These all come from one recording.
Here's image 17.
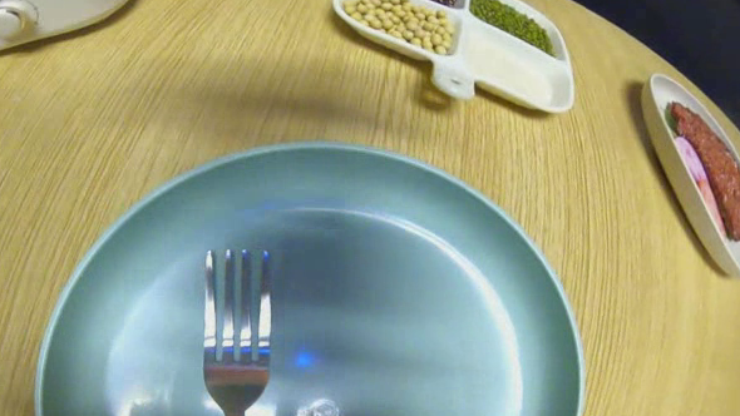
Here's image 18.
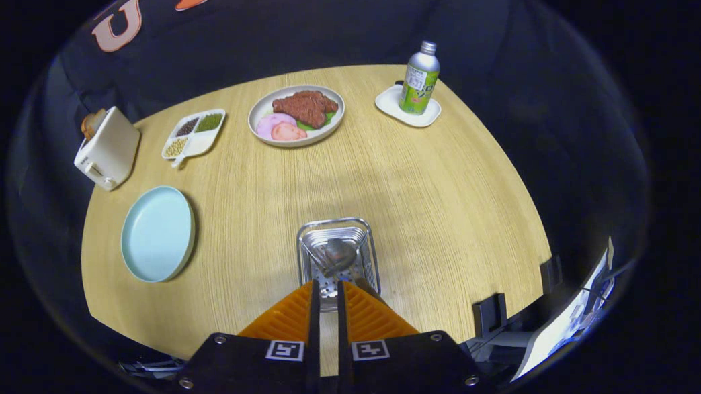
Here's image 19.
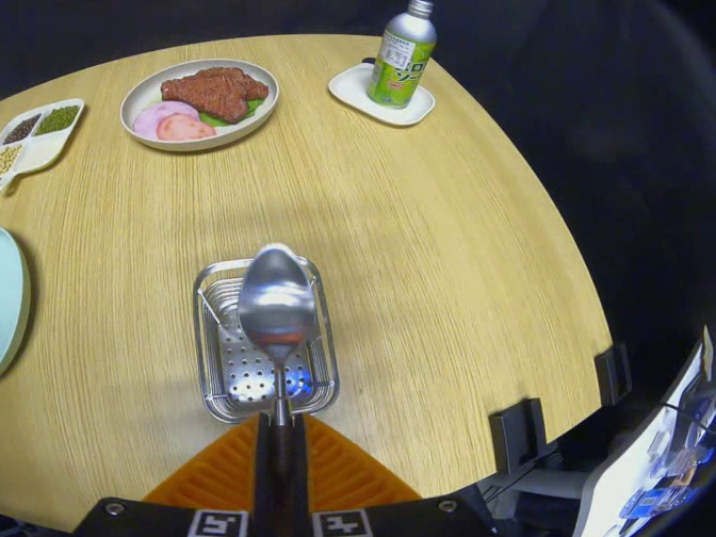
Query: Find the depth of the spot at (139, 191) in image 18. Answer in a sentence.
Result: The z-distance from the camera to the spot at (139, 191) in image 18 is 34.2cm.
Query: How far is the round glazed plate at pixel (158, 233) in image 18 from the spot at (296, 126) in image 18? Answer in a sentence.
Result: A string stretched from the round glazed plate at pixel (158, 233) in image 18 to the spot at (296, 126) in image 18 would measure 36.7cm.
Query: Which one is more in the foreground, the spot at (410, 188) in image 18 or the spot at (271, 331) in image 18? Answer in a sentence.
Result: The spot at (410, 188) in image 18 and the spot at (271, 331) in image 18 differ in depth, and the closer of them is the spot at (271, 331) in image 18.
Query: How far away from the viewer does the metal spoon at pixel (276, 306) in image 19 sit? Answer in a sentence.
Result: The metal spoon at pixel (276, 306) in image 19 lies at roughly 15.0cm from the camera.
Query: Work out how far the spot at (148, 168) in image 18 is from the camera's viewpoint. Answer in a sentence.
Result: The distance between the lens and the spot at (148, 168) in image 18 is 37.5cm.
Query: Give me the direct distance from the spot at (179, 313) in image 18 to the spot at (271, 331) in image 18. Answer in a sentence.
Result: Measured in 3D, the distance from the spot at (179, 313) in image 18 to the spot at (271, 331) in image 18 is 33.2cm.
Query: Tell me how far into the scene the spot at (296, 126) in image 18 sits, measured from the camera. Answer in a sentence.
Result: The distance from the camera to the spot at (296, 126) in image 18 is 40.7cm.
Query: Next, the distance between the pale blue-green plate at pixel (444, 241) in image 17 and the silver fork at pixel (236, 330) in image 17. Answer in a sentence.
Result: The distance from the pale blue-green plate at pixel (444, 241) in image 17 to the silver fork at pixel (236, 330) in image 17 is 9.5cm.
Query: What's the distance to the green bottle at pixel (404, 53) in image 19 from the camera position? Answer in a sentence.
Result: From where the picture was taken, the green bottle at pixel (404, 53) in image 19 is about 35.4cm away.
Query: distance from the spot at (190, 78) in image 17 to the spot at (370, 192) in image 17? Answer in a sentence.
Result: In the real scene, the spot at (190, 78) in image 17 and the spot at (370, 192) in image 17 are separated by 13.0cm, point to point.
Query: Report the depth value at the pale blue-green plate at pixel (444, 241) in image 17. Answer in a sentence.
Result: The pale blue-green plate at pixel (444, 241) in image 17 has a depth from the camera of 17.5cm.
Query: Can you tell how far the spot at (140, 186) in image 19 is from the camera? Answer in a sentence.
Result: The camera sees the spot at (140, 186) in image 19 at a depth of 30.6cm.
